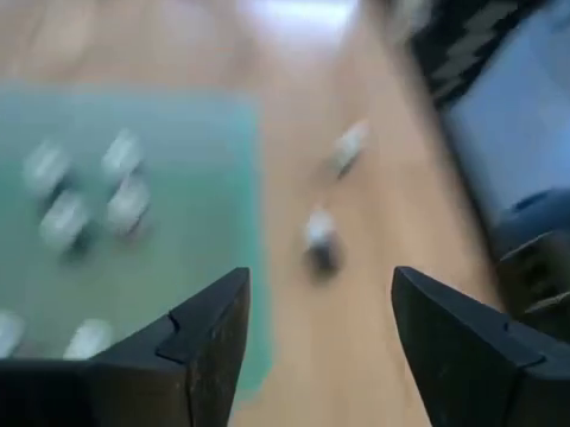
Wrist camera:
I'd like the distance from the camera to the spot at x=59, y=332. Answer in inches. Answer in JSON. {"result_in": 8.9}
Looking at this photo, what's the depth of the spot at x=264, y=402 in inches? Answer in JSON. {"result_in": 9.0}
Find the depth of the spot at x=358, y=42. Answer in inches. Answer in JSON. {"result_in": 18.3}
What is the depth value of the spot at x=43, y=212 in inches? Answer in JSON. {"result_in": 10.5}
